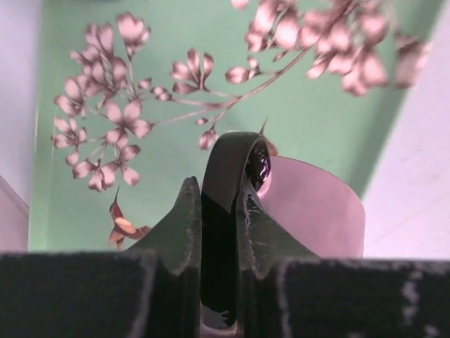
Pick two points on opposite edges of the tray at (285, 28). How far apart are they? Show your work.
Real size ≈ 32.4 cm
Edges: (39, 83), (413, 83)
Apparent size = 413 - 39 = 374 px
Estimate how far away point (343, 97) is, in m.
0.295
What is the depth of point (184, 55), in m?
0.311
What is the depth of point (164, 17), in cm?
30.5
